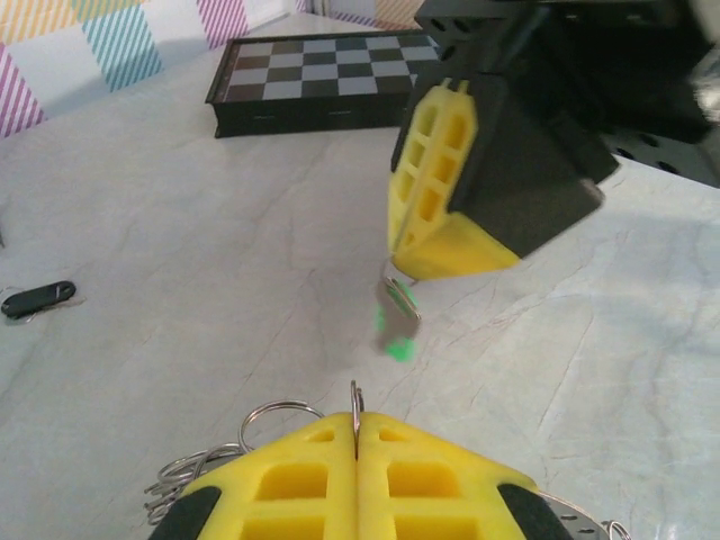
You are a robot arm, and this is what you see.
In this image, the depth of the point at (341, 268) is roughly 341 millimeters.
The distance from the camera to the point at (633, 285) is 320 millimeters.
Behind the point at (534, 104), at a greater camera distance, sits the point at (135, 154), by 344 millimeters.
